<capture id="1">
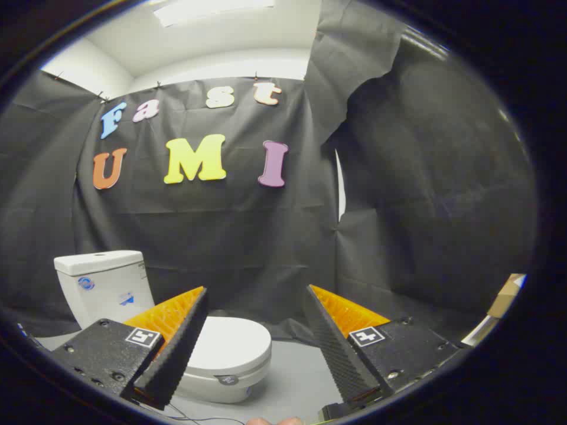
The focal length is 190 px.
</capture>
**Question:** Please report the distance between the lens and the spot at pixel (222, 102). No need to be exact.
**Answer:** 41 inches, roughly.

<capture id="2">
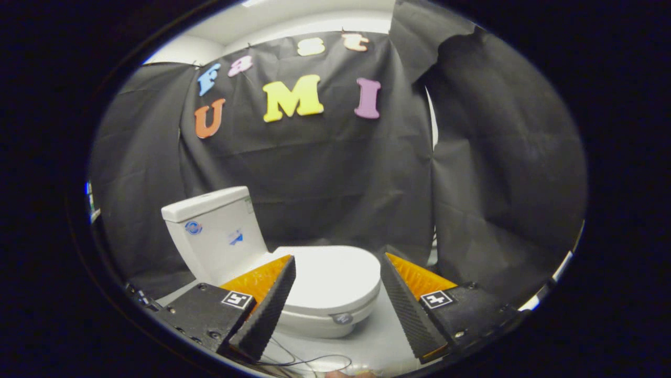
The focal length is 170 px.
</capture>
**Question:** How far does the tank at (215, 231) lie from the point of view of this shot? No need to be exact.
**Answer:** That's 16 inches.

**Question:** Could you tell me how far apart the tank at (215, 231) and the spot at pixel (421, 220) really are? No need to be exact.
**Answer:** Around 41 inches, point to point.

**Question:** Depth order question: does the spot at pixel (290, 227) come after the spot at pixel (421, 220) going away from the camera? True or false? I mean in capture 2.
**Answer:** True.

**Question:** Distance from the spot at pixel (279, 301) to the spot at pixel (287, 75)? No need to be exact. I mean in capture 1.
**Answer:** My estimate is 74 inches.

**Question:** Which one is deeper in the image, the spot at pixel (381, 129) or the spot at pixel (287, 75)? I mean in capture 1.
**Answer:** My answer is the spot at pixel (287, 75).

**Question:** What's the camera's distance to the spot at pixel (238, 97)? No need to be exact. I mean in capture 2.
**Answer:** Estimated at 33 inches.

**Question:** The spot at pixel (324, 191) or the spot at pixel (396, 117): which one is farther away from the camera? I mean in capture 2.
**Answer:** The spot at pixel (324, 191), I'd say.

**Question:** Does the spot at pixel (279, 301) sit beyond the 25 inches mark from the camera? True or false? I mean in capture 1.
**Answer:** True.

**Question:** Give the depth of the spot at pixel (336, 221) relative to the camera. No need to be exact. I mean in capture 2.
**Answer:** Approximately 44 inches.

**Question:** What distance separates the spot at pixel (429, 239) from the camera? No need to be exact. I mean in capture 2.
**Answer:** I'd estimate 36 inches.

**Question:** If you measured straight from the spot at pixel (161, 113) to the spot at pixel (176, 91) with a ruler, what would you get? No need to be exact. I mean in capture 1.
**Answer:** Close to 11 inches.

